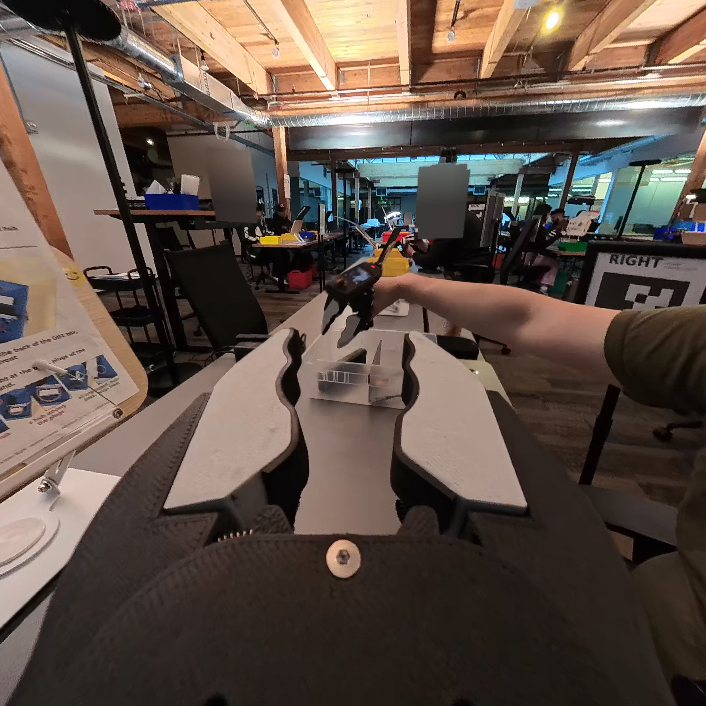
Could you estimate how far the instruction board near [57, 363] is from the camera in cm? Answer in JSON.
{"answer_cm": 33.4}
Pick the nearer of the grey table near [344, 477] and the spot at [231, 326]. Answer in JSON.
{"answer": "grey table near [344, 477]"}
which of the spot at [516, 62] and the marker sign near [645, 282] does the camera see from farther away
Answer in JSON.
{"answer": "spot at [516, 62]"}
